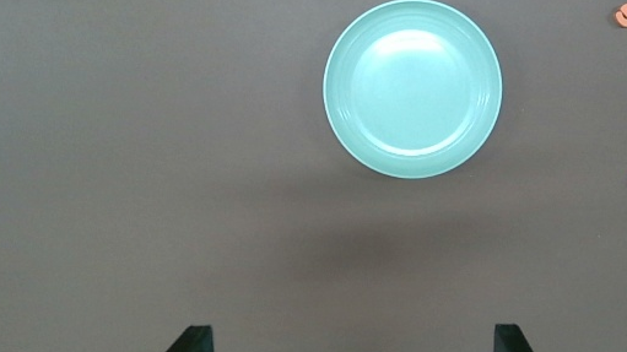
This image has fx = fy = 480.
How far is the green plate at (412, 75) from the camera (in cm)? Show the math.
Real size ≈ 19.5 cm
Opposite edges: (324, 88), (501, 88)
Size in the image = 501 - 324 = 177 px
Depth = focal length * real size / size in the image = 480 * 19.5 / 177 = 52.9 cm
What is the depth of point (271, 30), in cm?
53.5
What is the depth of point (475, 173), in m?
0.567
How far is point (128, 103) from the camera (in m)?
0.547
